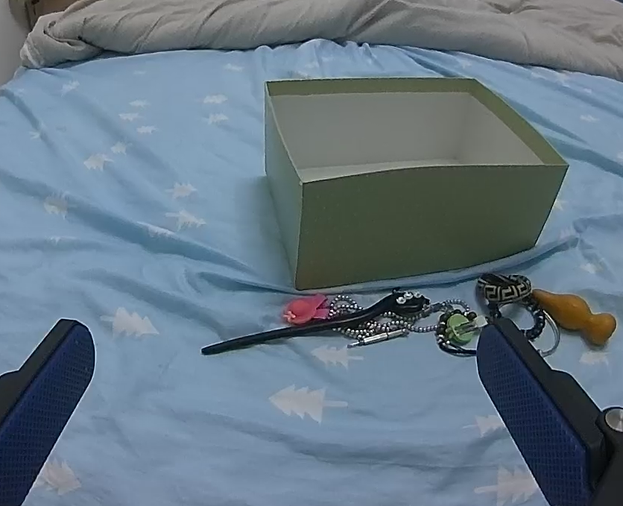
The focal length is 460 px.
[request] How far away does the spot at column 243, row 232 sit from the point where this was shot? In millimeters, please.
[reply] It's about 423 millimeters away.
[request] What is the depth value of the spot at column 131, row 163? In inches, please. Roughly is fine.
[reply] Estimated at 20 inches.
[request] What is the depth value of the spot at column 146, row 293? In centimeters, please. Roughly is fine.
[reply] Maybe 35 centimeters.
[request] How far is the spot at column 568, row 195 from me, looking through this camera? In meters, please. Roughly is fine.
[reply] About 0.50 meters from the camera.
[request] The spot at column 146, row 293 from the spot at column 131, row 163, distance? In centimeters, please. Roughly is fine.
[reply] They're about 21 centimeters apart.
